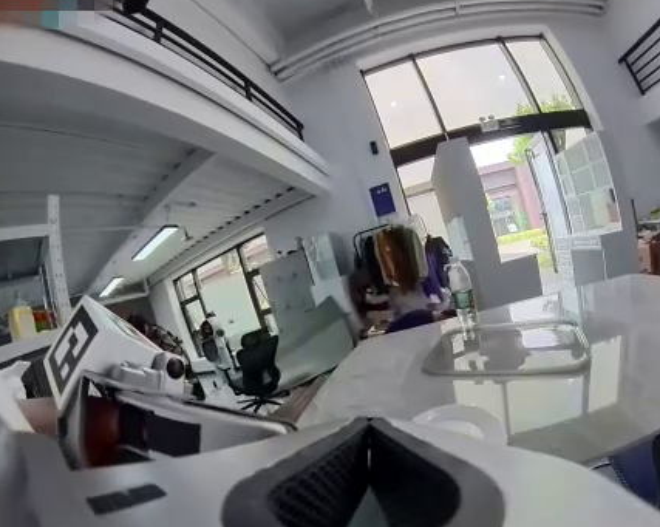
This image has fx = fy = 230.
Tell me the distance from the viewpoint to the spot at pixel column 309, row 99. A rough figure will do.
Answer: ~13 feet.
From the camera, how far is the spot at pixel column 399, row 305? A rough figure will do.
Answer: ~10 feet.
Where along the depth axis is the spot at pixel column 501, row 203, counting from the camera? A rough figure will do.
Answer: ~11 feet.
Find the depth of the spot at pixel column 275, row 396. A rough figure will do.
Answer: ~9 feet.
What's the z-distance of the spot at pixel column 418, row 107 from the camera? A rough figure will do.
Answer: ~11 feet.
